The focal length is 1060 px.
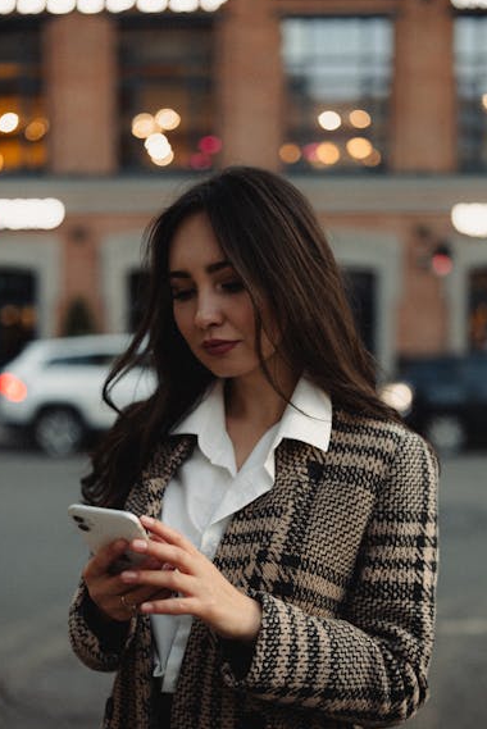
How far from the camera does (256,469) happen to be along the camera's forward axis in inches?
71.3

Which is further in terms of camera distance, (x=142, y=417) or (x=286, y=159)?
(x=286, y=159)

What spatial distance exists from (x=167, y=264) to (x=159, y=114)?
19220 millimetres

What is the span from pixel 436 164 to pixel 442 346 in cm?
347

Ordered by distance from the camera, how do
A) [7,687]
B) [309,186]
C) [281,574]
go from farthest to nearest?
[309,186] > [7,687] > [281,574]

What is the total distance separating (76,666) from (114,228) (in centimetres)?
1548

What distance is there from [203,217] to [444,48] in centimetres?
1952

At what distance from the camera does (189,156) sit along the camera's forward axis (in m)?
20.6

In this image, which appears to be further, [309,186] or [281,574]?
[309,186]

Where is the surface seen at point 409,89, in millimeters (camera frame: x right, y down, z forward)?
(3137, -5204, 20150)

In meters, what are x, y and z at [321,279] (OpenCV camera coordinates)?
(0.14, -0.15, 1.85)

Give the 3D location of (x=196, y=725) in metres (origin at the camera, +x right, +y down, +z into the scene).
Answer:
(-0.08, 0.58, 1.68)

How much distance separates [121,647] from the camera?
1.81 m

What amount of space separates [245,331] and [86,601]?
54 cm

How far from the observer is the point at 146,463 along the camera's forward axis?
199 centimetres

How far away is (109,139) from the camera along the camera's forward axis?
20.5 meters

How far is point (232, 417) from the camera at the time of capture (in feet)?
6.57

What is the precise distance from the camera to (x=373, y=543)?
68.0 inches

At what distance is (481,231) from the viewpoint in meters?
20.1

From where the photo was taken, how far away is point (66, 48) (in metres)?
20.3

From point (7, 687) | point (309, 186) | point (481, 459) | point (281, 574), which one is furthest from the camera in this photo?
point (309, 186)

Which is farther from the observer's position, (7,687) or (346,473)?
(7,687)

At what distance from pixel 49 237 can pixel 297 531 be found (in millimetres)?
19325
